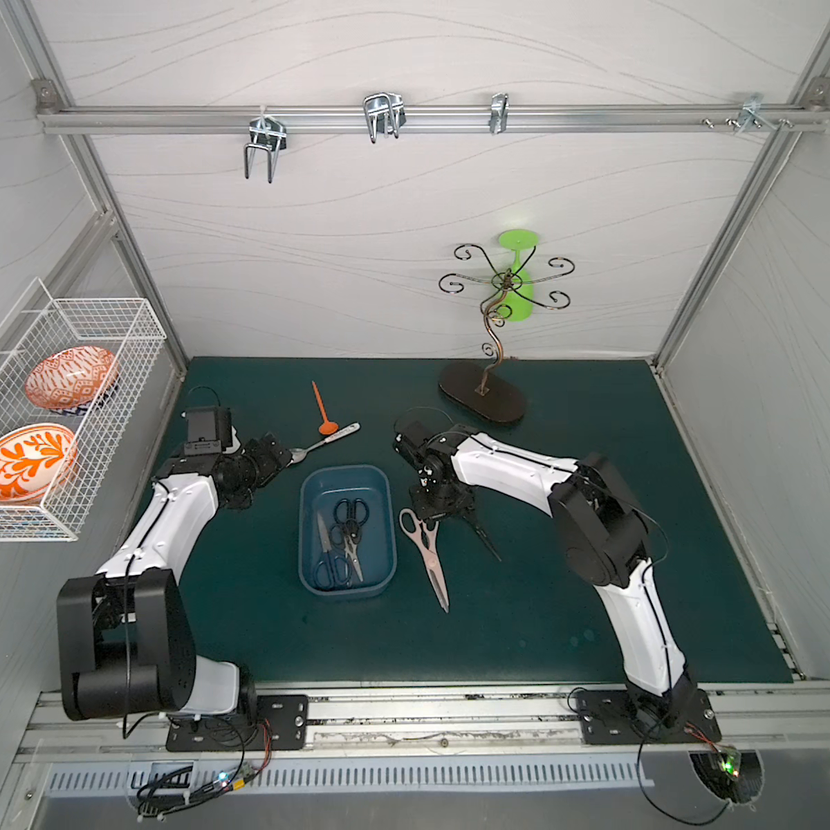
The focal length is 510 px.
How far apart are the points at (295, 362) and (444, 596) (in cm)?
65.4
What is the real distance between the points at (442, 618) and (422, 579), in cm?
7.3
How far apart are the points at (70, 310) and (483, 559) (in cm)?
79.6
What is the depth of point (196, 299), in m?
1.123
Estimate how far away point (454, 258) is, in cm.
96.8
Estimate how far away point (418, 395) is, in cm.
116.7
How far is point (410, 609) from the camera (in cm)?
86.5
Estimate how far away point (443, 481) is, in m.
0.750
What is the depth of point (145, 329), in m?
0.768
